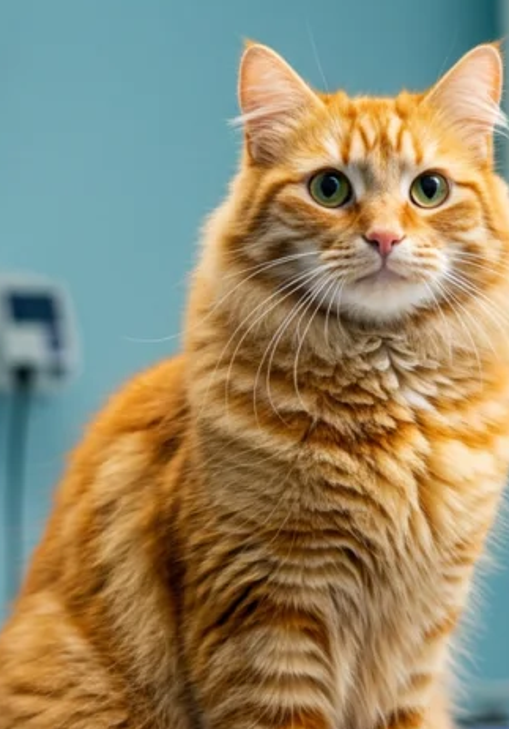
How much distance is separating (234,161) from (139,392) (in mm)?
1693

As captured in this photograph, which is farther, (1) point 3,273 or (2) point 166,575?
(1) point 3,273

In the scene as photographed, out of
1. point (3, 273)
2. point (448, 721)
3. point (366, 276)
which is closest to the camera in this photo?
point (366, 276)

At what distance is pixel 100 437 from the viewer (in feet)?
4.77

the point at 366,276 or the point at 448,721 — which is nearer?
the point at 366,276

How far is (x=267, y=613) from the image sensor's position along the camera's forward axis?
1.22m

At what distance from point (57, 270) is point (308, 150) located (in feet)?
5.66

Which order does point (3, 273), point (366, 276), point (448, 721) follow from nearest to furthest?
point (366, 276) → point (448, 721) → point (3, 273)

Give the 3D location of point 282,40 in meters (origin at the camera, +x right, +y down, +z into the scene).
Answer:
(0.05, -0.56, 3.23)

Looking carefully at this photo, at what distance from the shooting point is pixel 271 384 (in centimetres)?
124

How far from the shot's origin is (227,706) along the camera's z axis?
1.23 m

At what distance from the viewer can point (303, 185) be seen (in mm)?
1254

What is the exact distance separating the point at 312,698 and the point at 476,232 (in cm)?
34

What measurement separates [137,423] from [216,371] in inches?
6.6

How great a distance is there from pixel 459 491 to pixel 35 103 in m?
1.83

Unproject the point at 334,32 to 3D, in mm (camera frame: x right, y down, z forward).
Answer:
(144, -590, 3295)

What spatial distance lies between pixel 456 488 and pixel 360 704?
174 millimetres

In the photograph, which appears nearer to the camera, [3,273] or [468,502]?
[468,502]

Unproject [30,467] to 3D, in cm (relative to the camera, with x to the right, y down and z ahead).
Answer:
(-35, 16, 289)

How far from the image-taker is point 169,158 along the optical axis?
3.10 metres

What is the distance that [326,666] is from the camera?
1.25m

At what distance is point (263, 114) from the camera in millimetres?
1291

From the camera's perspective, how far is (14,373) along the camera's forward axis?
9.10 ft
